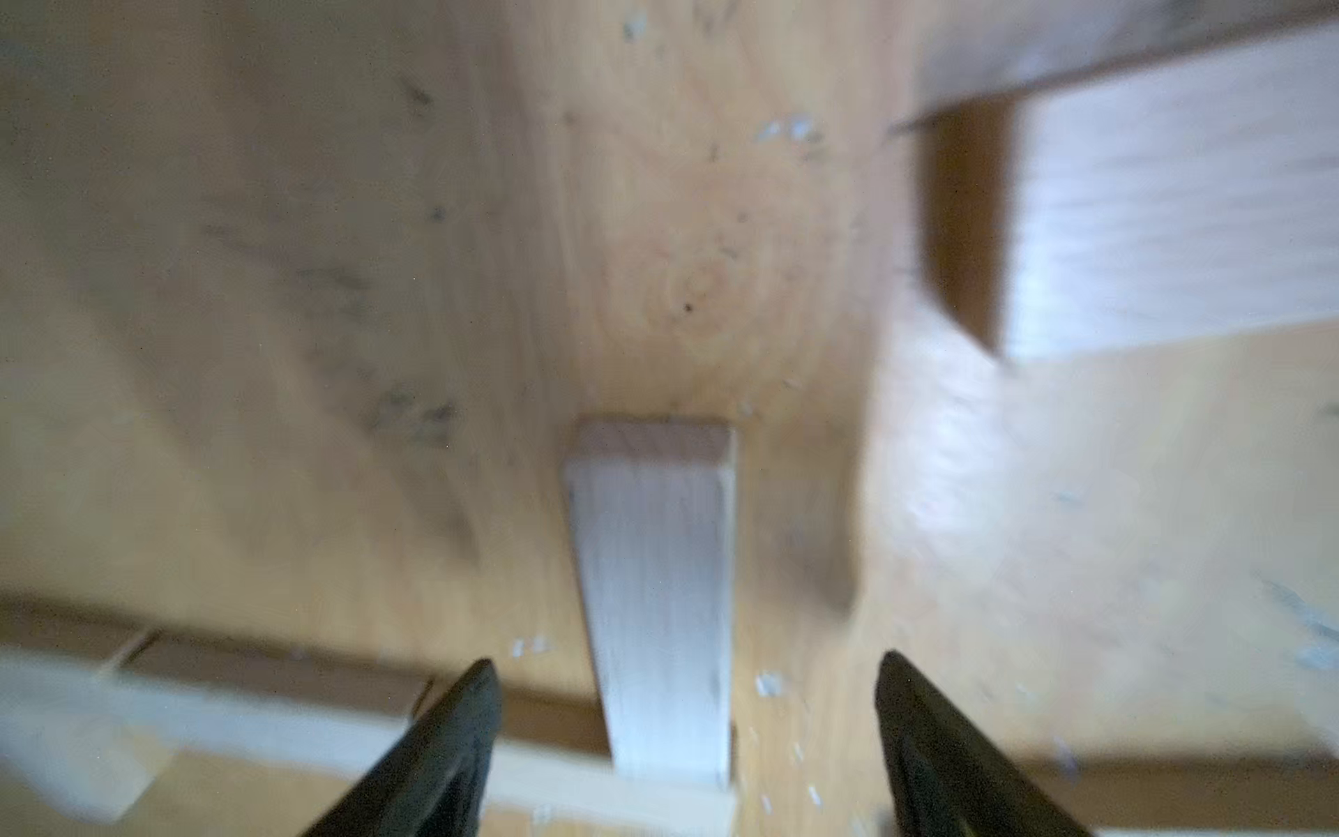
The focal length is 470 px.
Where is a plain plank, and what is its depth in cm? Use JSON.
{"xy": [648, 475], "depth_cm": 7.6}
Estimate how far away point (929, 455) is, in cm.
8.2
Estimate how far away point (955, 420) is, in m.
0.078
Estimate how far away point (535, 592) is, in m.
0.113
